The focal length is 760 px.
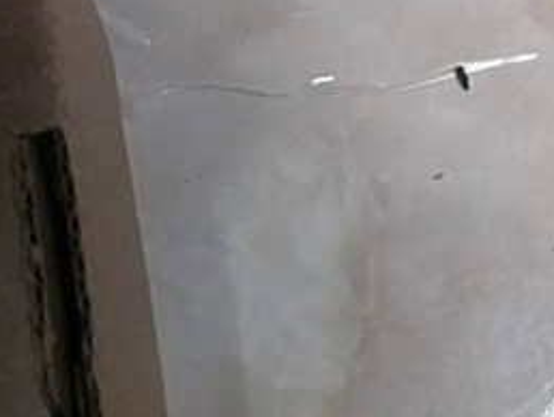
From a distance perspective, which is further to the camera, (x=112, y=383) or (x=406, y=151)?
(x=406, y=151)

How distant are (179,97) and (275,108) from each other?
17mm

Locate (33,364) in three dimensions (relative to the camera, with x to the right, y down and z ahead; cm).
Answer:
(-2.3, 1.4, 6.7)

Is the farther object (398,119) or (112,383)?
(398,119)

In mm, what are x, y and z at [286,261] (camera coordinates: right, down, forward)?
(2, 9, 125)

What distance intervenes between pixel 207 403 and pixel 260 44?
62 millimetres

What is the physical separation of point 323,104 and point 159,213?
3.4 cm

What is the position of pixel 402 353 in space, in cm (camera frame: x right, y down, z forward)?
(2.1, 2.3, 12.3)

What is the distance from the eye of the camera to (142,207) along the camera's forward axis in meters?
0.13

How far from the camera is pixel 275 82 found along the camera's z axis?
0.431ft

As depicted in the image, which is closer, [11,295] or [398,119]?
[11,295]

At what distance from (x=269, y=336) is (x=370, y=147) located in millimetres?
36

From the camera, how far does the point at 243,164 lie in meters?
0.13

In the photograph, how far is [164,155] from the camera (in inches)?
5.03

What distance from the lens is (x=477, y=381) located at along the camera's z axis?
0.12 m

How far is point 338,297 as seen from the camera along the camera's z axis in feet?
0.41

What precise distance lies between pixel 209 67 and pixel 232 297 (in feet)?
0.13

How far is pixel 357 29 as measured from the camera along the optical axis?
5.29 inches

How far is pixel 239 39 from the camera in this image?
0.436ft

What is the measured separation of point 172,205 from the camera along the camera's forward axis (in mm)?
126

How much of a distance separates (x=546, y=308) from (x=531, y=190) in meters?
0.02
